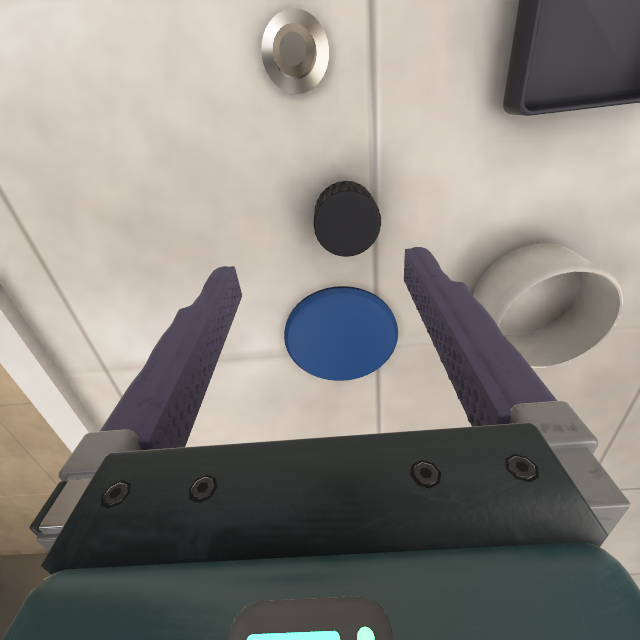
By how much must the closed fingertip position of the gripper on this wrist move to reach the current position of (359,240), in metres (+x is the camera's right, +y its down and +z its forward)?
(0.030, -0.038, 0.094)

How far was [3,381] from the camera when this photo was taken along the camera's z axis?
1675 millimetres

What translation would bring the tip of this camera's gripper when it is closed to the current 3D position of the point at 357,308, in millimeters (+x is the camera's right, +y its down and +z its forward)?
(35, 12, 156)

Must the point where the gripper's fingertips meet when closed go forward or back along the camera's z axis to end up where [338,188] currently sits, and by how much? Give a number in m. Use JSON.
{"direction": "forward", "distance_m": 0.082}

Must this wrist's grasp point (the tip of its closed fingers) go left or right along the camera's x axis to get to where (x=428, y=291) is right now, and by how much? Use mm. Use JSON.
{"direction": "right", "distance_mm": 40}

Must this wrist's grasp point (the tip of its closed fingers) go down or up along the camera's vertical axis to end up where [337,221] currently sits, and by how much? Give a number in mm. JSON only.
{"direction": "up", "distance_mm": 50}

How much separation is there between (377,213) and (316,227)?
1.81 inches

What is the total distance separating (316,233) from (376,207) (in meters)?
0.048

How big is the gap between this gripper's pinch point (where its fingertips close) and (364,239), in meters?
0.107

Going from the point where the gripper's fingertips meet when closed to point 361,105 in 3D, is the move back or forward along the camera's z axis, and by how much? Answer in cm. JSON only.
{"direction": "forward", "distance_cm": 7.5}

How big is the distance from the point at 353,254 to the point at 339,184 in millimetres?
54

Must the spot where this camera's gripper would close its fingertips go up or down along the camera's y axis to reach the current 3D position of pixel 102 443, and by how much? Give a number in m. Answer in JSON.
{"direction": "down", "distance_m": 0.051}

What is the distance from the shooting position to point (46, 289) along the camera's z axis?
0.323 metres

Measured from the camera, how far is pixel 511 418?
0.251 feet

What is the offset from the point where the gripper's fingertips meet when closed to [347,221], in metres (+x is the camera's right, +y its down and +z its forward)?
(0.020, -0.050, 0.086)

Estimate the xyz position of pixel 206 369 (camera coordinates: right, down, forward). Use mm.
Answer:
(-39, 17, 117)

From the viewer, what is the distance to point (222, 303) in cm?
14.0

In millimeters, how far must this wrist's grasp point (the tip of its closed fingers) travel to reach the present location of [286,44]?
146

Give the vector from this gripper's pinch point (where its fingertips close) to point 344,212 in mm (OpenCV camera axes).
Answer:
(18, -56, 83)

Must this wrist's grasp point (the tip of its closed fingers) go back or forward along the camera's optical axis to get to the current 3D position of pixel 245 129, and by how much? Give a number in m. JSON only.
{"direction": "forward", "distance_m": 0.084}
